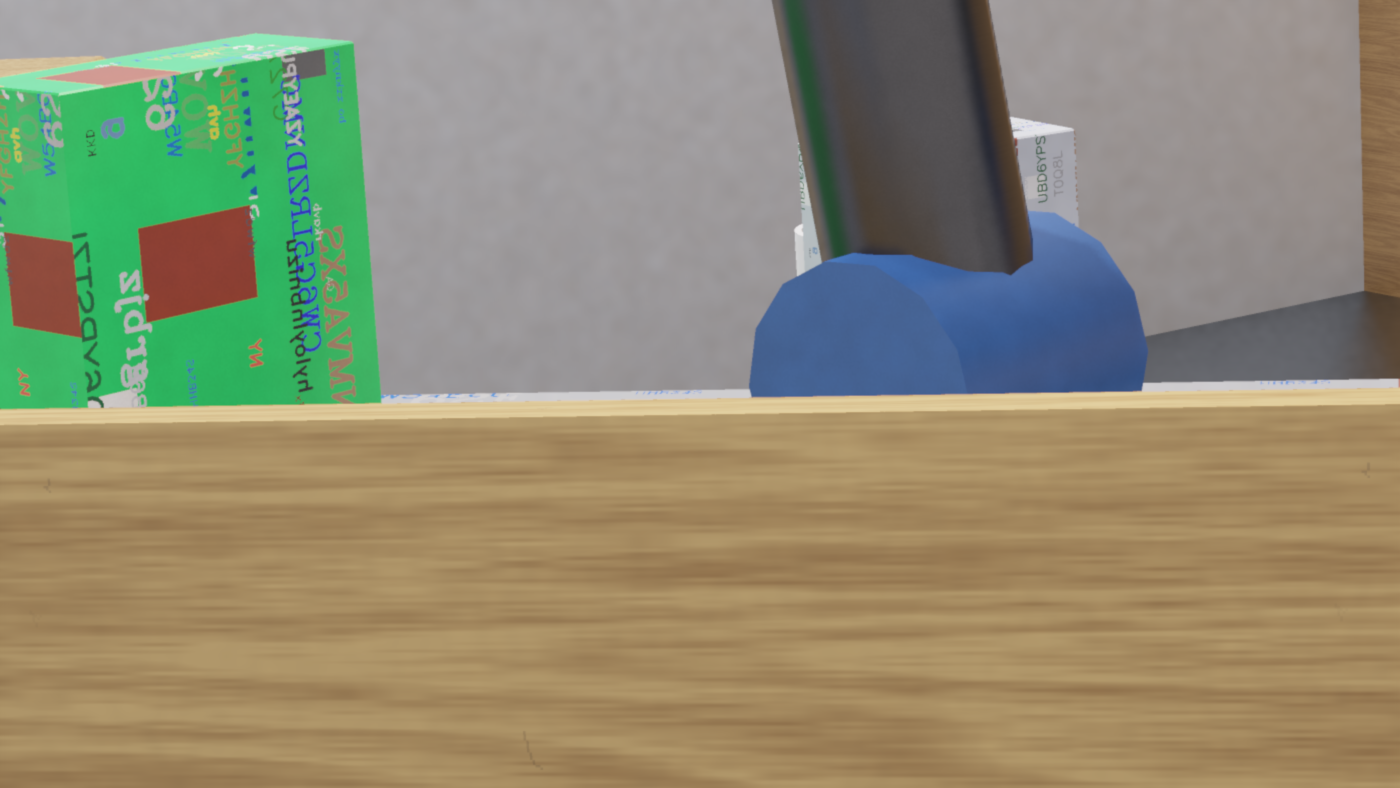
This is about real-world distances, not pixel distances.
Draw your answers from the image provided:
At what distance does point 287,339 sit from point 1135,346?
0.34 meters

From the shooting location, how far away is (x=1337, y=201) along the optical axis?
5.82m

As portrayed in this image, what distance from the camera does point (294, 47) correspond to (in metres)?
1.56

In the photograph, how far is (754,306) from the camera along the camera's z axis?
17.240ft

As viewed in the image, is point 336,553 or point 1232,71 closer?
point 336,553

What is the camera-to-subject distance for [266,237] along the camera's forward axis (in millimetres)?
1546

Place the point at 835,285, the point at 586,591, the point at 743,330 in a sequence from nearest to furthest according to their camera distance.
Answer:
the point at 586,591 → the point at 835,285 → the point at 743,330

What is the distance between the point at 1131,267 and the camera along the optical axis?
561.4cm

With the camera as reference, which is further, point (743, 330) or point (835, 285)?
point (743, 330)

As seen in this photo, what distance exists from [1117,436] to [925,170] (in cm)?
36.2

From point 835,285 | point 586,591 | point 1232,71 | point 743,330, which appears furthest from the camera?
point 1232,71

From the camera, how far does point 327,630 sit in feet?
3.73

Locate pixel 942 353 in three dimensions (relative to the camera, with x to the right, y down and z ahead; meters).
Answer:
(0.088, -0.015, 1.405)

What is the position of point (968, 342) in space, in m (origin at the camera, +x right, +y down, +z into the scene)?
(0.098, -0.019, 1.406)

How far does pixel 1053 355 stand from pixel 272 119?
0.33 meters

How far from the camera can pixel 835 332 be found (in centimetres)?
143.6

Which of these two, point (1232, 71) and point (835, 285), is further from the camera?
point (1232, 71)

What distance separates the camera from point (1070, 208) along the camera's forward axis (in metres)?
1.68

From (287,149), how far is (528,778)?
1.561ft

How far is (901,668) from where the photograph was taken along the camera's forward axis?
110.9 cm

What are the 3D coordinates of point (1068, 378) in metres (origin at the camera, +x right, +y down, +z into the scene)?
(0.138, -0.006, 1.446)

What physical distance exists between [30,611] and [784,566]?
22.9 centimetres

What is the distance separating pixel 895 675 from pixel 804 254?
0.60 meters
